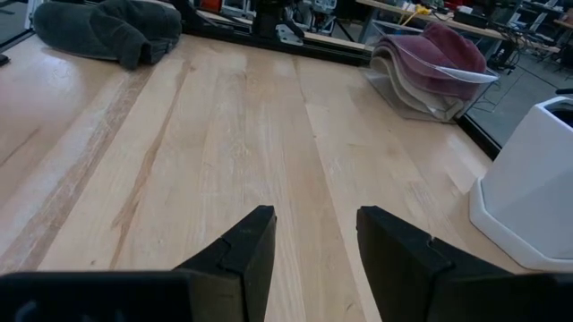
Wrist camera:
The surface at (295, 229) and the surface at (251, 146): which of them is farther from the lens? surface at (251, 146)
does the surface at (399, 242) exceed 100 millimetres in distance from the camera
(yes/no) no
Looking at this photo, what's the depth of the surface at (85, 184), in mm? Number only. 257
